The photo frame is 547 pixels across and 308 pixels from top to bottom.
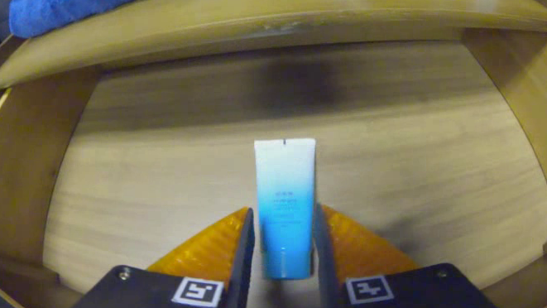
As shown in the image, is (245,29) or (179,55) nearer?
(245,29)

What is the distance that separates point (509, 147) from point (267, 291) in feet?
0.793

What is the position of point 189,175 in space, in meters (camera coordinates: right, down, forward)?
(-0.068, 0.021, 0.215)

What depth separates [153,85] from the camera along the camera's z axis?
0.919 ft

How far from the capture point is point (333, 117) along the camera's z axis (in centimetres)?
22.6

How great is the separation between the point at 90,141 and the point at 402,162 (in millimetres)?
304

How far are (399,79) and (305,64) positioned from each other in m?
0.099

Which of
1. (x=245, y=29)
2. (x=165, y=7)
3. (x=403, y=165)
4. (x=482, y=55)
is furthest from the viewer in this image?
(x=482, y=55)

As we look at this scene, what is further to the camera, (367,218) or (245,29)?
(367,218)

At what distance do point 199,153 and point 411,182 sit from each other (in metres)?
0.173

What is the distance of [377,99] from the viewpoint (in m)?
0.229

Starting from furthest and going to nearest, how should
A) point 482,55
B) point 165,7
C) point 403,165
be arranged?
point 482,55
point 403,165
point 165,7

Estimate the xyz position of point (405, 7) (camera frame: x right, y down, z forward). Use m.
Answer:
(0.076, -0.093, 0.119)

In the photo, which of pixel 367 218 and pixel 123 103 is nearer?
pixel 367 218

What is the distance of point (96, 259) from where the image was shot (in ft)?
0.590

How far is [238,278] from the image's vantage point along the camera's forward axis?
0.089 metres

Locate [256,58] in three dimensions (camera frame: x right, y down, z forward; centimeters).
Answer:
(-1.9, -11.9, 27.9)

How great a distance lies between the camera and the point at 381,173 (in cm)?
19.3

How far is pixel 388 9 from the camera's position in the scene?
11.9 cm

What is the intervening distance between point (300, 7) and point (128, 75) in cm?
26.4

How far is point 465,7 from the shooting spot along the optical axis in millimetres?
116

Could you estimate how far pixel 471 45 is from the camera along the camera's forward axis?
0.778 feet

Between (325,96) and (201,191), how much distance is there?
0.473ft
